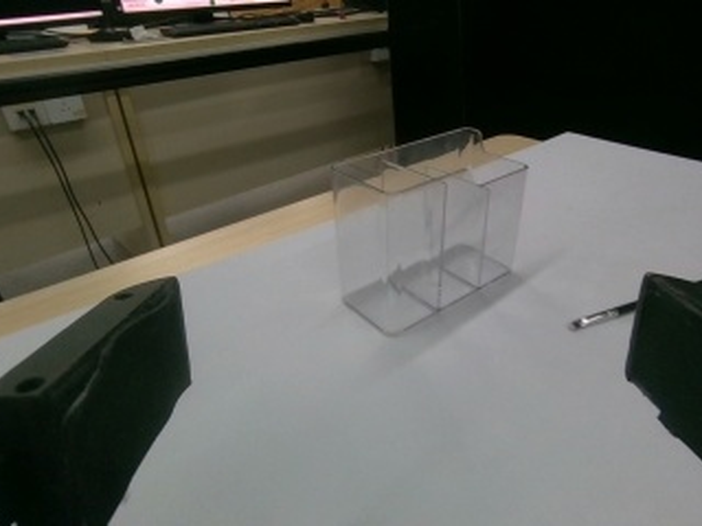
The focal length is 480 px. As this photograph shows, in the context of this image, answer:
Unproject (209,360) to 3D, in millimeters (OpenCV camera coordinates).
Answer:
(-88, 60, 296)

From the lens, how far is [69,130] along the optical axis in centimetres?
123.4

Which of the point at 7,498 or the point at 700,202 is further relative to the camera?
the point at 700,202

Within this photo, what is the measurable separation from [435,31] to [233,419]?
1.25 m

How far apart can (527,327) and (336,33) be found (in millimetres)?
1116

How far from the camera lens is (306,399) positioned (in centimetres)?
26.6

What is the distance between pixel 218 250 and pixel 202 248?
1.9 centimetres

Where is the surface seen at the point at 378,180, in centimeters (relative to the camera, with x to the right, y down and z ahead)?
(1.8, -5.3, 31.0)

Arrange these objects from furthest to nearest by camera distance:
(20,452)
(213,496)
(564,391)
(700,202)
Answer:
1. (700,202)
2. (564,391)
3. (213,496)
4. (20,452)

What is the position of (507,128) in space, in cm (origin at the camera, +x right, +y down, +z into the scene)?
(41.0, -35.3, 123.5)

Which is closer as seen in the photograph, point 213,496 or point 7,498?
point 7,498

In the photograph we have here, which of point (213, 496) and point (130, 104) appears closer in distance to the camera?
point (213, 496)

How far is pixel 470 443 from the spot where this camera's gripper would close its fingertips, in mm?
154

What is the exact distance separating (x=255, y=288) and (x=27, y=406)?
1.012ft

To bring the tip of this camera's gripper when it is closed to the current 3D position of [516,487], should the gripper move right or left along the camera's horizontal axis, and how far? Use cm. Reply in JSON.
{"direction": "right", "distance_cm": 6.3}

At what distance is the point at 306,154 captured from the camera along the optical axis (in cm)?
170.7

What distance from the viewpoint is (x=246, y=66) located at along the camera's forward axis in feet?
3.56

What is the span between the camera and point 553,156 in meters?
0.57

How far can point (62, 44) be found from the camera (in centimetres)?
108.6

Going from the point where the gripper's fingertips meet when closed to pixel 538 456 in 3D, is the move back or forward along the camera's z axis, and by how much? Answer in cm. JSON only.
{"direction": "forward", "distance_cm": 11.3}

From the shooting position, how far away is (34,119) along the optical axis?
116.7cm

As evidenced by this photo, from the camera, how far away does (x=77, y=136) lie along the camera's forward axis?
1.25m

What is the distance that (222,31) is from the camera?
1119 mm

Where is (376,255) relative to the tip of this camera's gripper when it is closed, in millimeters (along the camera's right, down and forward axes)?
(3, -12, 174)

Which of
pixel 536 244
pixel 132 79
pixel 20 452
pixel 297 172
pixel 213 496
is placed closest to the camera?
pixel 20 452

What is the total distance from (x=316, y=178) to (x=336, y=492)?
5.310 feet

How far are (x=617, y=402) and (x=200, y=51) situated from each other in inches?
41.96
